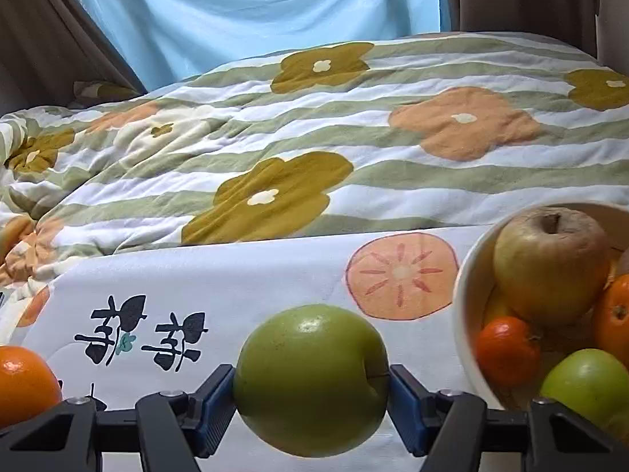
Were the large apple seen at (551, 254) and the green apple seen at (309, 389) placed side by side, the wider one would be the large apple.
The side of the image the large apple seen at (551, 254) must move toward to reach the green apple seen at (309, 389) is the left.
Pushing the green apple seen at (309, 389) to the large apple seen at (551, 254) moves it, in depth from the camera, farther
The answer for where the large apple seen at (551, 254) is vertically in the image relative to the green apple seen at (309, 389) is up.
